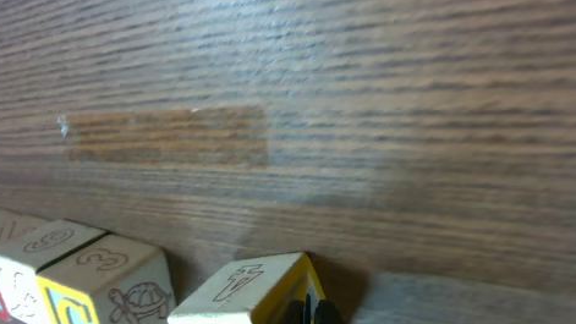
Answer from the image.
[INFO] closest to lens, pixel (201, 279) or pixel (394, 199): pixel (394, 199)
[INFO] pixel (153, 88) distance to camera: 0.121 metres
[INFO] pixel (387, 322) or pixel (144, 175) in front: pixel (387, 322)
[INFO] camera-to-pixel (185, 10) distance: 0.107 metres
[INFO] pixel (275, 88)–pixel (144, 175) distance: 0.062 metres
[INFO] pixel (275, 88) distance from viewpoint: 0.100 metres
